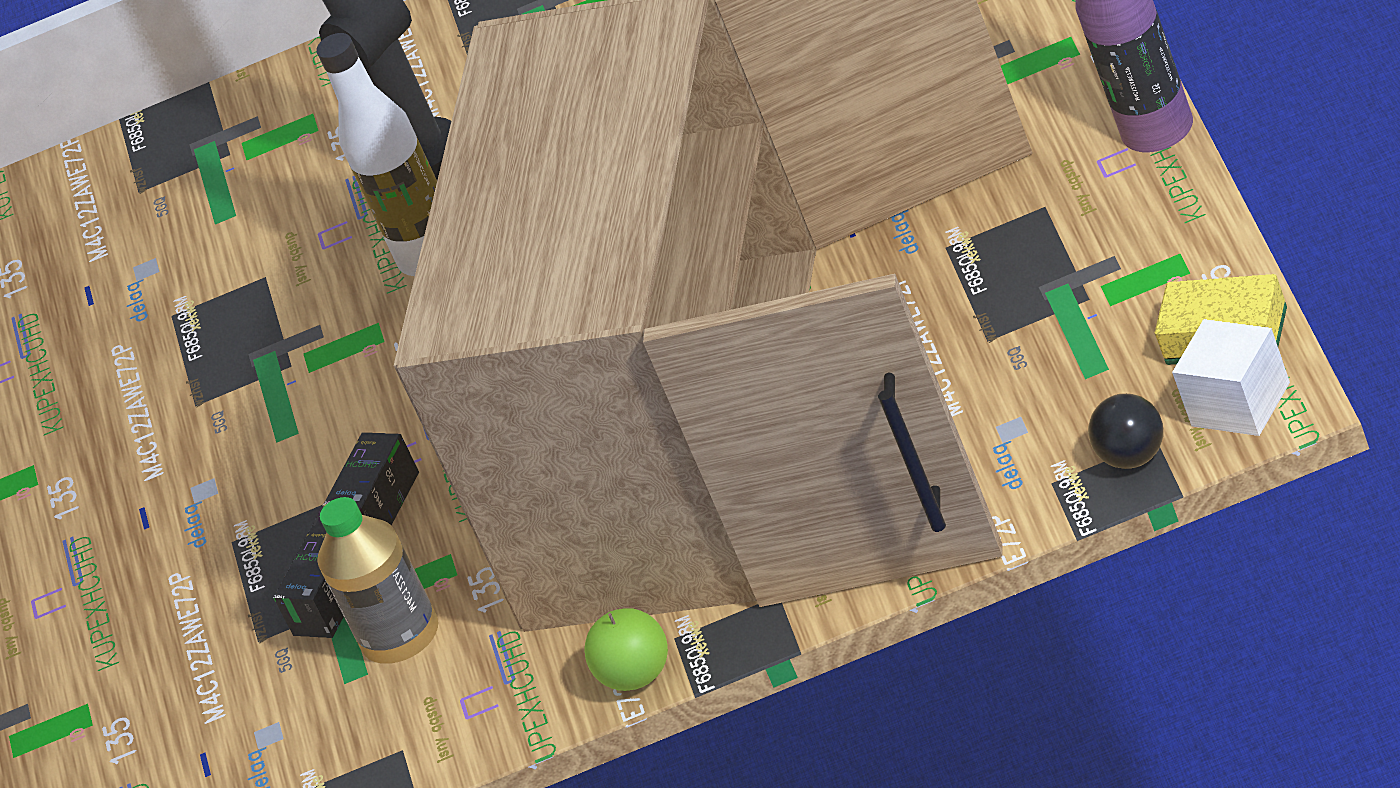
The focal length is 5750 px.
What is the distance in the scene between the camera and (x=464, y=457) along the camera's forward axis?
14.095ft

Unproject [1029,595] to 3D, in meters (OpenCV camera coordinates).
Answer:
(0.308, 0.188, 5.367)

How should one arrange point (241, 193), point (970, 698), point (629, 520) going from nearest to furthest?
point (629, 520) < point (241, 193) < point (970, 698)

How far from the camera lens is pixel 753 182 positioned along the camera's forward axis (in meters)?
4.504

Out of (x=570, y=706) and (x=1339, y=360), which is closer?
(x=570, y=706)

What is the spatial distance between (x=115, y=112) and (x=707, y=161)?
0.753 m

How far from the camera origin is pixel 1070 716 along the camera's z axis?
5.236 m

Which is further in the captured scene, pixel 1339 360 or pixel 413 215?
pixel 1339 360

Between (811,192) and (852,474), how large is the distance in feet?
1.345

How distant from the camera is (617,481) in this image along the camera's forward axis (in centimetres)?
429.3

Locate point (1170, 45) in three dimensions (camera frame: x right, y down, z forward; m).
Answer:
(0.482, -0.357, 5.887)

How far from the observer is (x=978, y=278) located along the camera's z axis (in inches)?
179.30

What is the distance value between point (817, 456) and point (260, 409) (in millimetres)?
651

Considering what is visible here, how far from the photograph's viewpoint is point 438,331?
4.256 m

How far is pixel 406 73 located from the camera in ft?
15.731

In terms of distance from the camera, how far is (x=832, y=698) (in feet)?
17.555

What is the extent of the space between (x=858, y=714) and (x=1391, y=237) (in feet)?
2.398
